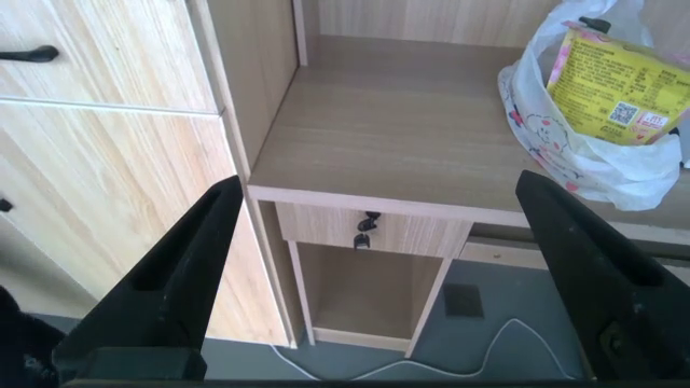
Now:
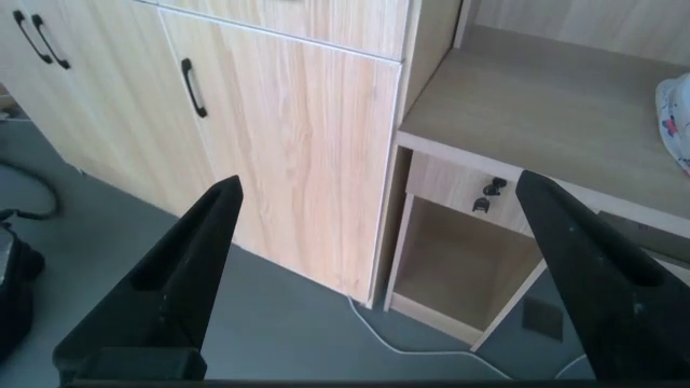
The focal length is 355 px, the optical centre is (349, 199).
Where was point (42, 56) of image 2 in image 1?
out of view
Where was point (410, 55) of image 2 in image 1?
[229, 102]
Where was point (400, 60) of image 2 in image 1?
[218, 112]
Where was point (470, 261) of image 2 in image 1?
[383, 269]
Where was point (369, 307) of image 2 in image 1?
[294, 347]
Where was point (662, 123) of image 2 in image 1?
[509, 114]
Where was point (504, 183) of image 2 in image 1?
[377, 215]
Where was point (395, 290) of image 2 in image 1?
[314, 325]
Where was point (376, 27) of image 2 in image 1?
[174, 80]
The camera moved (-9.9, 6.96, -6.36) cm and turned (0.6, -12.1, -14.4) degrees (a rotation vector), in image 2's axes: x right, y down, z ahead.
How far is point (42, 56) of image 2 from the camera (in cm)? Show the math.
Match in image 1: out of view, so can't triangulate
Depth ≈ 79.7 cm
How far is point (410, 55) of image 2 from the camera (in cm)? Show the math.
Match in image 1: (229, 102)
Lens distortion: small
Without the rotation = (229, 102) rotated by (-0.6, 12.1, 14.4) degrees = (333, 93)
Shift in x = 333 - 410 = -77 px
Pixels from centre = 333 - 349 = -16 px
Depth = (focal length × move right - pixels from centre × move ahead) / shift = (355 × (-9.9) - (-16) × (-6.36)) / (-77) = (-3514.5 - 101.76) / (-77) = -3616.26 / (-77) = 47.0 cm
